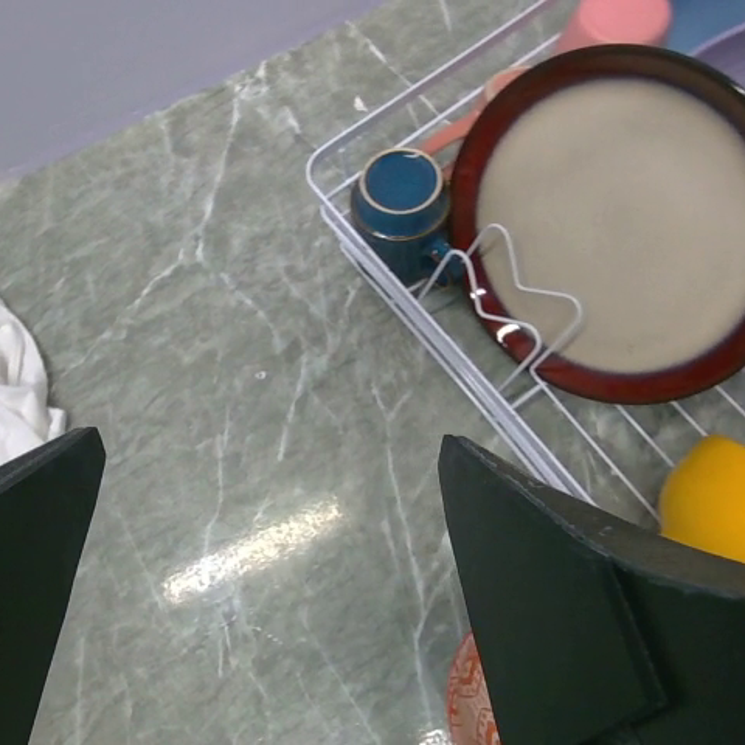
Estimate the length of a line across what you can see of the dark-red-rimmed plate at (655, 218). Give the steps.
Physical size ≈ 20.4 cm
Opposite edges: (620, 45), (620, 402)
Size in pixels = 402 - 45 = 357 px
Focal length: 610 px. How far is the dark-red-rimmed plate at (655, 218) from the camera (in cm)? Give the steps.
Distance = focal length · physical size / size in pixels = 610 · 20.4 / 357 = 34.9 cm
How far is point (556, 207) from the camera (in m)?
0.375
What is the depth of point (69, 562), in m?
0.130
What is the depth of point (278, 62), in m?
0.548
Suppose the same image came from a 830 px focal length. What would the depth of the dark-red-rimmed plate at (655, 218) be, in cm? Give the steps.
Distance = focal length · physical size / size in pixels = 830 · 20.4 / 357 = 47.4 cm
